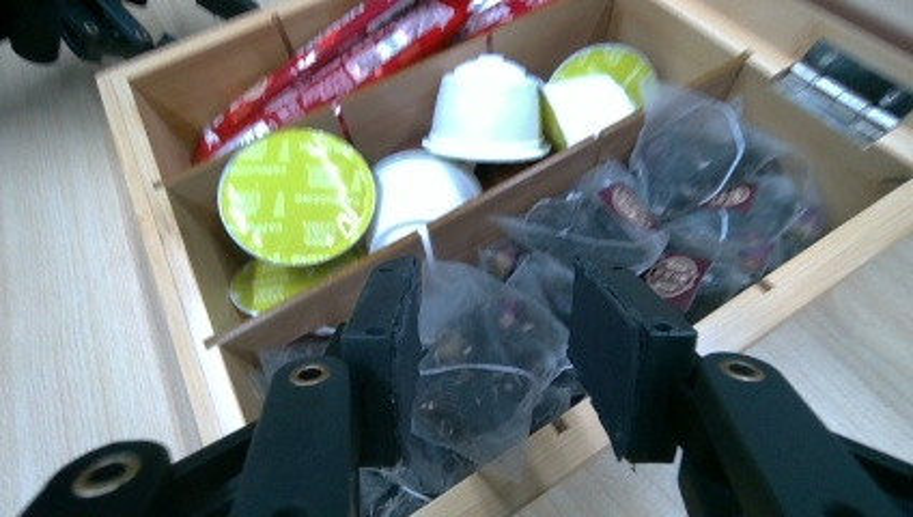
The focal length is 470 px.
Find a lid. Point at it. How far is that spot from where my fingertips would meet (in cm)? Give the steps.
Where the fingertips would meet: at (492, 285), depth ≈ 11.2 cm
Lid: at (296, 186), depth ≈ 16.4 cm
Forward = object depth − fingertip depth = 16.4 − 11.2 = 5.2 cm
Right of the fingertips ≈ -6.5 cm
Down from the fingertips ≈ -3.2 cm
Total distance = √(forward² + right² + down²) = √(5.2² + (-6.5)² + (-3.2)²) = 8.9 cm
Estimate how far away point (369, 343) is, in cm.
6.8
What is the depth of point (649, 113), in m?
0.160
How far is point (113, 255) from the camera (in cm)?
24.3
